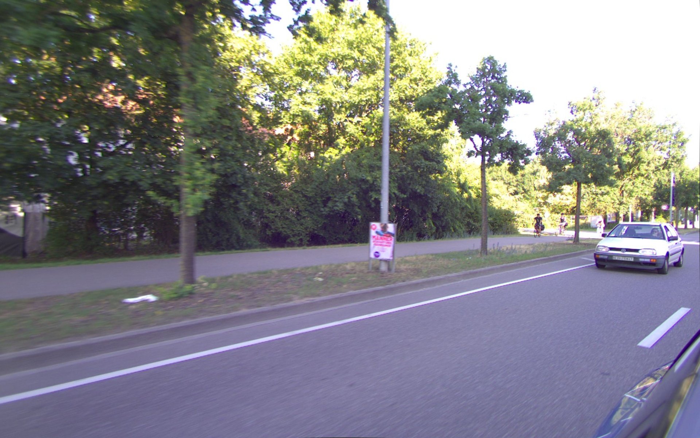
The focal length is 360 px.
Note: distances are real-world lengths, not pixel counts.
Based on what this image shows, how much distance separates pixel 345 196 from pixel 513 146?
22.8ft

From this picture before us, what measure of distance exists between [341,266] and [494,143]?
683 cm

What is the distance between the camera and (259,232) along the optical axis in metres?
19.3

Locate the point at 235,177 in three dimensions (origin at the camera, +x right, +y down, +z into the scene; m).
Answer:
(-3.37, -1.09, 11.12)

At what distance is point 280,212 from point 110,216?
6.98 metres

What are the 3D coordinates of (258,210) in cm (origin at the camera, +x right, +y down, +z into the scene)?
(-401, -18, 1667)

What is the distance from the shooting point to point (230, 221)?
1511 cm

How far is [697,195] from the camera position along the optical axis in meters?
51.1

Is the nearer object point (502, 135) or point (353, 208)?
point (502, 135)

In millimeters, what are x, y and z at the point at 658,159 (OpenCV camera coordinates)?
(19552, -3309, 22614)

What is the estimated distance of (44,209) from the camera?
13944 millimetres

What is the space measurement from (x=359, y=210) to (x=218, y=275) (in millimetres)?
9419

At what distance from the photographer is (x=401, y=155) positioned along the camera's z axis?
67.7ft

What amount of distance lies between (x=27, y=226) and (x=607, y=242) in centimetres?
2046

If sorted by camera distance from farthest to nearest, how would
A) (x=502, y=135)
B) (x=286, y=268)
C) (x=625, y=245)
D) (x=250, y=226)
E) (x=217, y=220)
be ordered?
(x=250, y=226) → (x=217, y=220) → (x=502, y=135) → (x=625, y=245) → (x=286, y=268)

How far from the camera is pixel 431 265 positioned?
9648mm

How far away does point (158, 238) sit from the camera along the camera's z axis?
1638 cm

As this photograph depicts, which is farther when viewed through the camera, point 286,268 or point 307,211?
point 307,211

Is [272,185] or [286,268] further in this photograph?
[272,185]

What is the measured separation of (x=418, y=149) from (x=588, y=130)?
31.6 ft

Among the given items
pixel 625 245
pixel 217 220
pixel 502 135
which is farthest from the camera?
pixel 217 220

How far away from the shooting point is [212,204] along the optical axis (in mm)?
15390

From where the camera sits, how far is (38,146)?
26.9 feet
